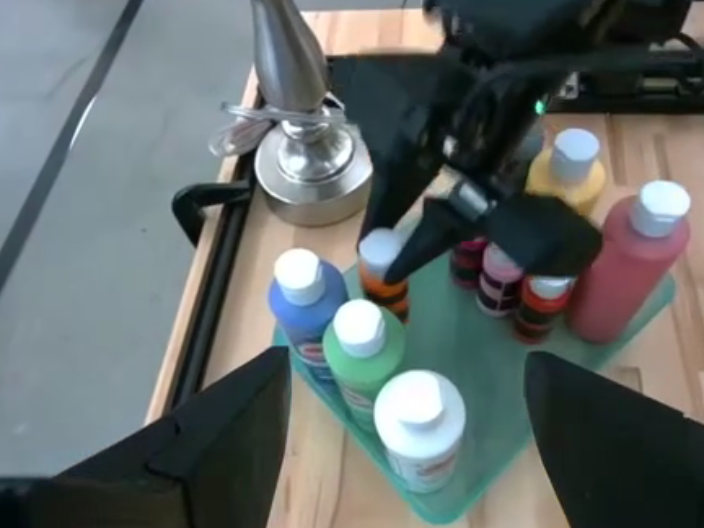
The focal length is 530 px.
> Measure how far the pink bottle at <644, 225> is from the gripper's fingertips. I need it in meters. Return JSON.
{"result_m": 0.263}
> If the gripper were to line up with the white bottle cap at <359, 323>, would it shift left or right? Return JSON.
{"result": "left"}
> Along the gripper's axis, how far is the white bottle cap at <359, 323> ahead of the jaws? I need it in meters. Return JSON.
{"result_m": 0.165}
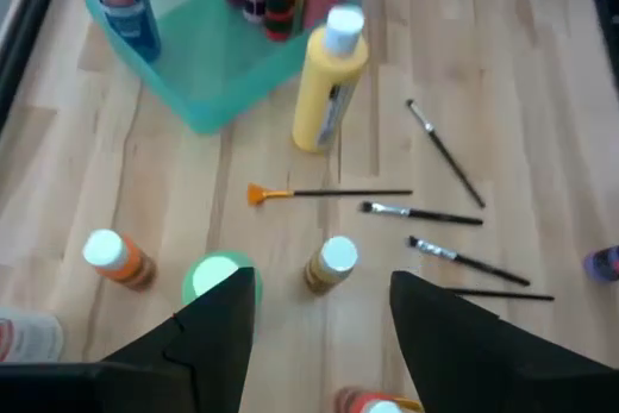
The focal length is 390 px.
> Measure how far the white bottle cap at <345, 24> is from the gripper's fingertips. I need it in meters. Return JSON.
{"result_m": 0.235}
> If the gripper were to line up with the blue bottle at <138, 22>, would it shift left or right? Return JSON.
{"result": "left"}
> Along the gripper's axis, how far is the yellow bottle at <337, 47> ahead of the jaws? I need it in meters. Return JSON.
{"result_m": 0.220}
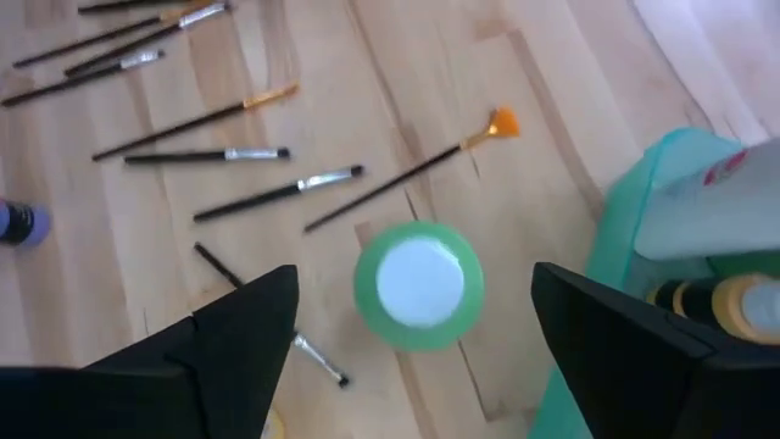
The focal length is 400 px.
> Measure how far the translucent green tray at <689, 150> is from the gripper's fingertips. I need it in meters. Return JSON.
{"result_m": 0.206}
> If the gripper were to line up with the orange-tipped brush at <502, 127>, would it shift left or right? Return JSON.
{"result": "right"}
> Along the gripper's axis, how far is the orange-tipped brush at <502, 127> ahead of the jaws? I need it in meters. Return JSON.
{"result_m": 0.207}
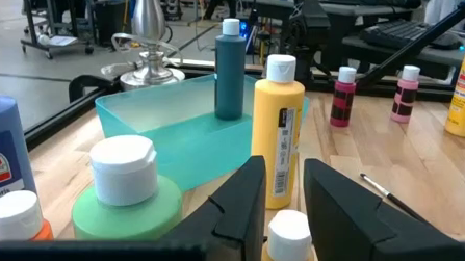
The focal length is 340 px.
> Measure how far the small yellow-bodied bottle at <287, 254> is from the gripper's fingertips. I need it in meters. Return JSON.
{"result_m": 0.102}
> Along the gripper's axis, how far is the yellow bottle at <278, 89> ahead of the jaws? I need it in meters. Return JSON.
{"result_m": 0.212}
